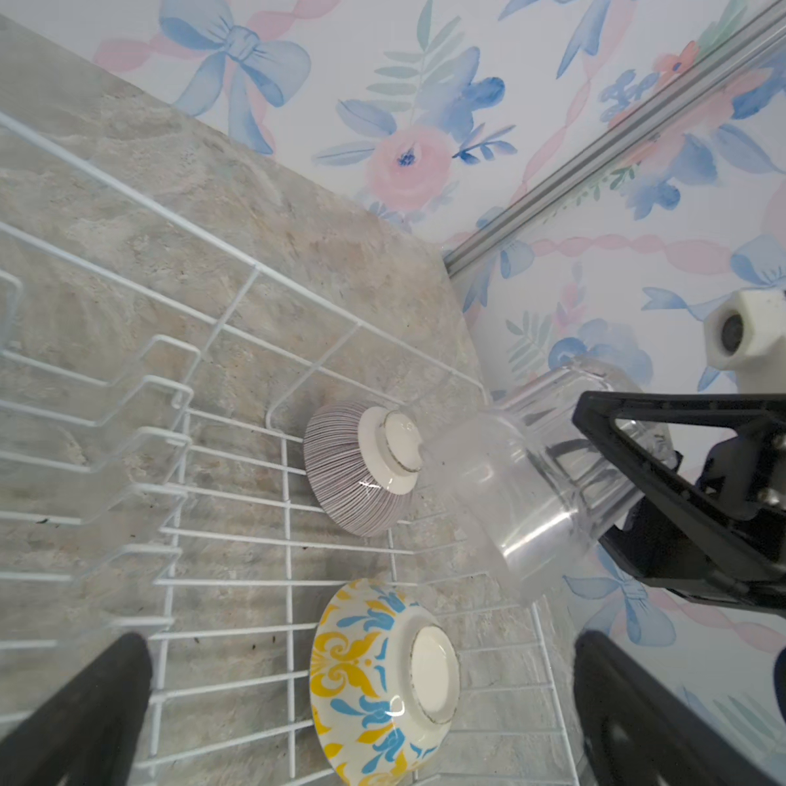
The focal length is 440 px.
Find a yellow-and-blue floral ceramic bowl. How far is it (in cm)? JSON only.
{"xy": [384, 675], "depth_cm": 26.7}
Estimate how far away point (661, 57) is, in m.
0.57
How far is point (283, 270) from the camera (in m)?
0.45
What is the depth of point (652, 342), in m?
0.63
